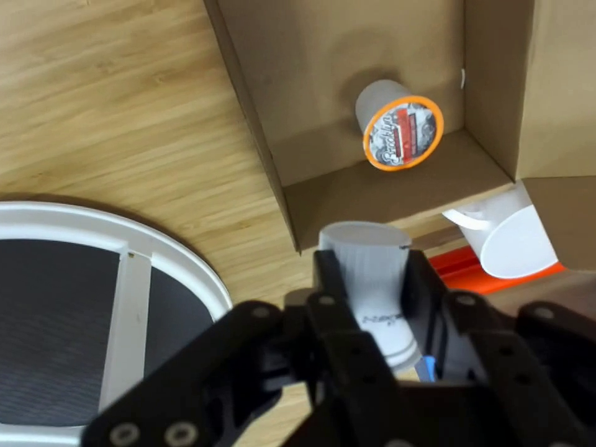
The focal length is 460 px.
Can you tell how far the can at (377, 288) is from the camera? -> about 154 millimeters
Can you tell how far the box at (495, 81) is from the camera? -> about 276 millimeters
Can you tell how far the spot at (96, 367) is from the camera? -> about 417 millimeters
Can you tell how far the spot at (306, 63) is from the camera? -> about 290 millimeters
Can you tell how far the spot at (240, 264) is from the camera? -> about 395 millimeters
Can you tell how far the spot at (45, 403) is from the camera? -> about 439 millimeters
